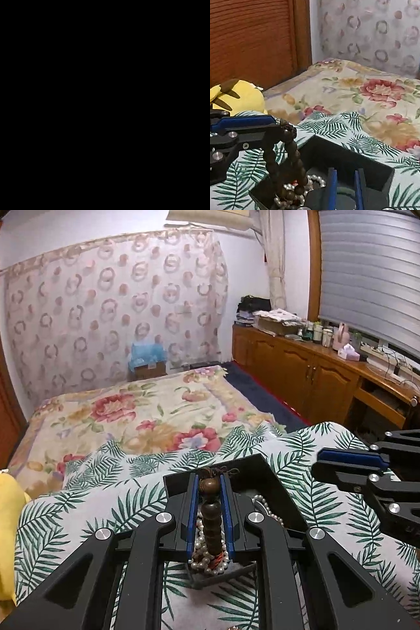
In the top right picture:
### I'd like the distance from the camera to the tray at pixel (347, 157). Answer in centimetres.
24.6 cm

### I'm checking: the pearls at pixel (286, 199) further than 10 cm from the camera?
yep

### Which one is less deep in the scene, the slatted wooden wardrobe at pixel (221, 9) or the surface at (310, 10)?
the slatted wooden wardrobe at pixel (221, 9)

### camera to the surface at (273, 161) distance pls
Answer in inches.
7.1 in

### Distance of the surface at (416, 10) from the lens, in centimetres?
154.3 cm

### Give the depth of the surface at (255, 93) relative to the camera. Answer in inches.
30.3 in

